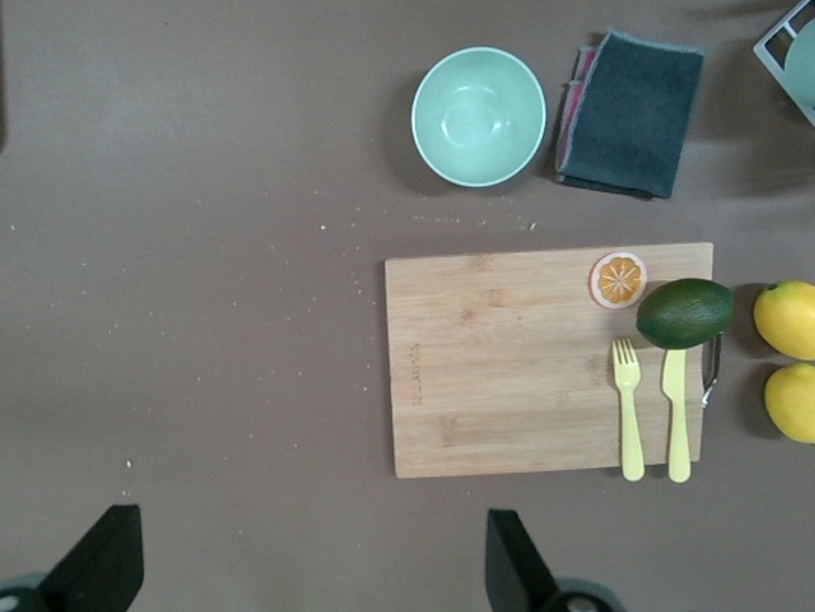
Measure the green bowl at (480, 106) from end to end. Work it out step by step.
Actual size ≈ 11.8 cm
Edge pixels: (429, 166), (527, 68)
Apparent size = √((527 − 429)² + (166 − 68)²) = 139 px
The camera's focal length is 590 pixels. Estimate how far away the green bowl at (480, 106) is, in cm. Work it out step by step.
Depth = focal length × actual size ÷ apparent size = 590 × 11.8 ÷ 139 = 50.1 cm
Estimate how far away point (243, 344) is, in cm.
61.7
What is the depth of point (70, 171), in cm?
58.5
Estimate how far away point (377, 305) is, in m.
0.606
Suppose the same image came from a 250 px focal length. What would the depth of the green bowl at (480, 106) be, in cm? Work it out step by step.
Depth = focal length × actual size ÷ apparent size = 250 × 11.8 ÷ 139 = 21.2 cm
